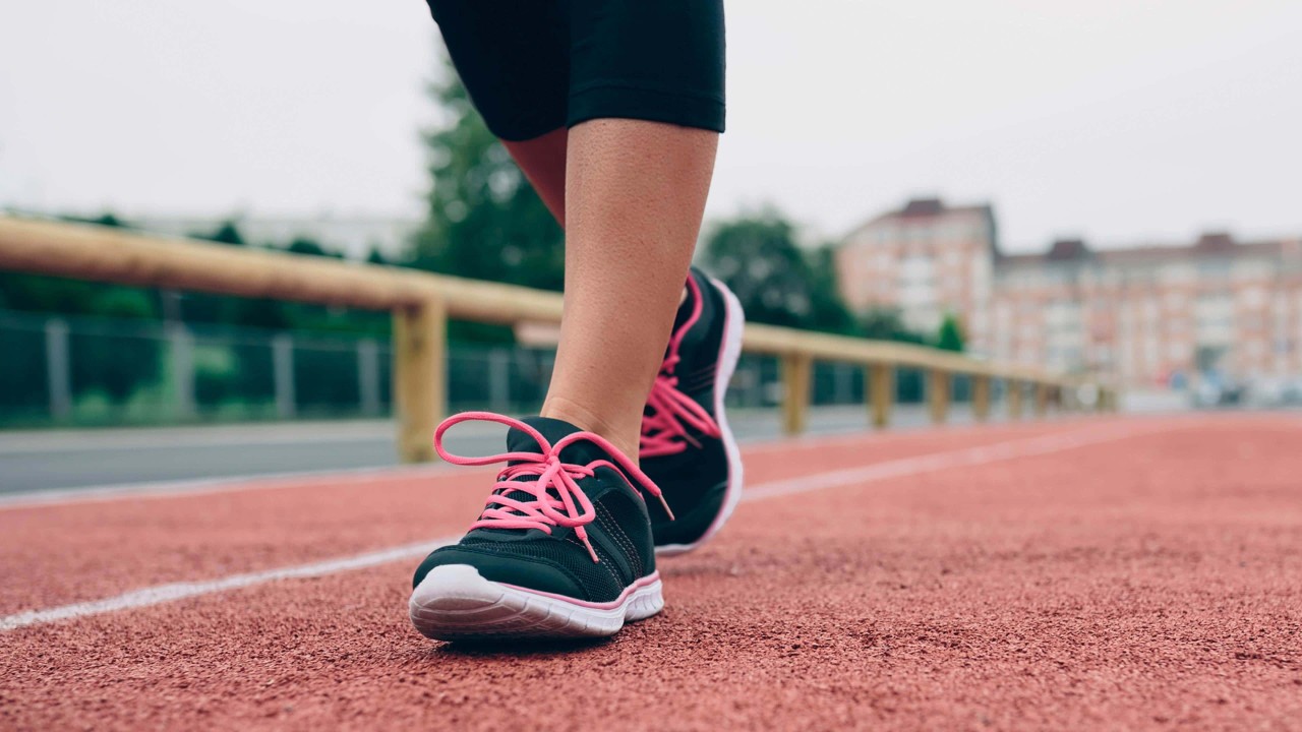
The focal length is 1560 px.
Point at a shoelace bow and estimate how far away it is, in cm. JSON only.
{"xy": [545, 485], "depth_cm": 95.5}
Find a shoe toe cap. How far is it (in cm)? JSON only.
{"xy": [506, 570], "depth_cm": 89.9}
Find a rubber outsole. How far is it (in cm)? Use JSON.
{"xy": [723, 421], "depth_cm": 123.4}
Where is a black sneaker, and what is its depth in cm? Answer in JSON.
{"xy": [696, 420], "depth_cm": 119.9}
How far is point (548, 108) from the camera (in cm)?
116.1
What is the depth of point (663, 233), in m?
0.997
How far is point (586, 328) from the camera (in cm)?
98.9
